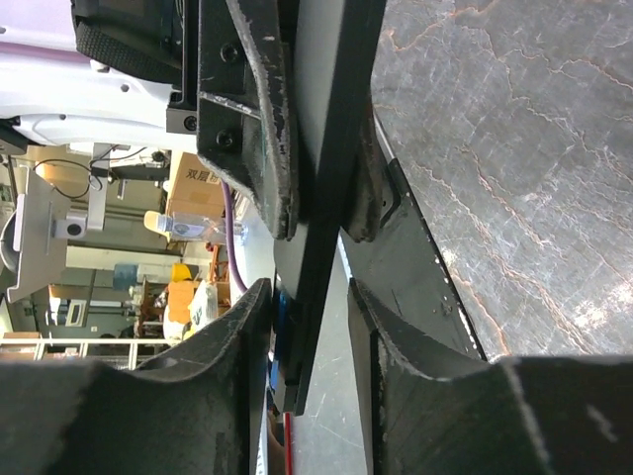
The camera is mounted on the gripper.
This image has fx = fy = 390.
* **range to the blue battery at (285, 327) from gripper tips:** 3 centimetres
